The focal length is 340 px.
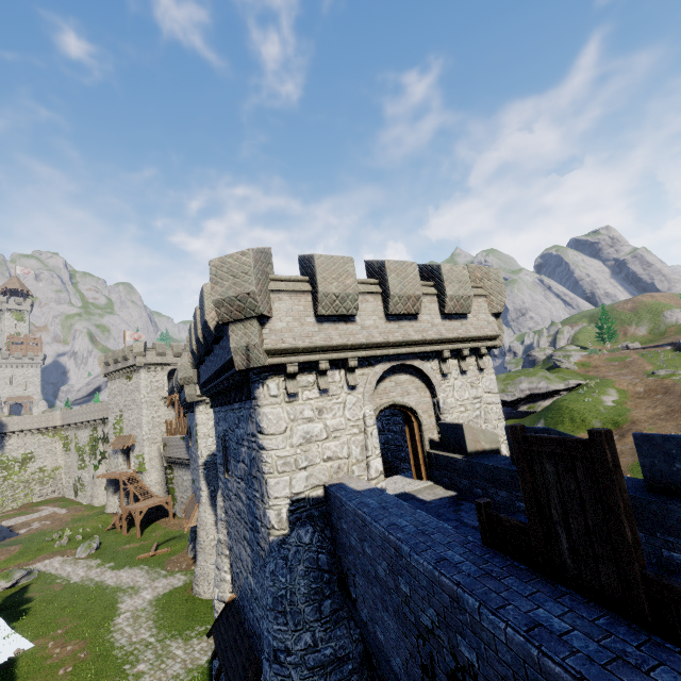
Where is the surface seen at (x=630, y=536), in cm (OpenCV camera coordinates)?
(257, 174, 302)

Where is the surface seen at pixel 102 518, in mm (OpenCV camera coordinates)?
(-31997, 23980, 45812)

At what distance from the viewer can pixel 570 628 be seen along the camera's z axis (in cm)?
310

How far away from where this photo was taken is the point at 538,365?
234ft

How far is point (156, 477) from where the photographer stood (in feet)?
147

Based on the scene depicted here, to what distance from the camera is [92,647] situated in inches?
810

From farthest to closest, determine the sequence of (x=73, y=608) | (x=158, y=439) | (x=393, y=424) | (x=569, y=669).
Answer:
(x=158, y=439), (x=73, y=608), (x=393, y=424), (x=569, y=669)

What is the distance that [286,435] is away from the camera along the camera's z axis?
9.55m

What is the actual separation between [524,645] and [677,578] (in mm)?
4076

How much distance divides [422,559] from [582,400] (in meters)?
49.4

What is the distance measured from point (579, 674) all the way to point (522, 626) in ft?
1.95

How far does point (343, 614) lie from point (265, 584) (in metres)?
2.16

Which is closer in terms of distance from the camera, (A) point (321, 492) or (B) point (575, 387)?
(A) point (321, 492)

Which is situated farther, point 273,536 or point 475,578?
point 273,536

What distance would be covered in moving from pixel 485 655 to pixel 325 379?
7.35m

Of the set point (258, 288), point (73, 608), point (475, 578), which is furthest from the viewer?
point (73, 608)

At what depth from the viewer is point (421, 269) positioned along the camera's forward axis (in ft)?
43.6

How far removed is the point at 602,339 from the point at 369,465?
7964 centimetres

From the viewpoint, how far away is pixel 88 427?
60531 mm

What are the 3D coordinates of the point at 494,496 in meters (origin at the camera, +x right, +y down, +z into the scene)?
(4.02, 4.08, 8.91)

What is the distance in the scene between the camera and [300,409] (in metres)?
9.90

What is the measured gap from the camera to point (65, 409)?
70.5m

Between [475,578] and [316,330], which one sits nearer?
[475,578]
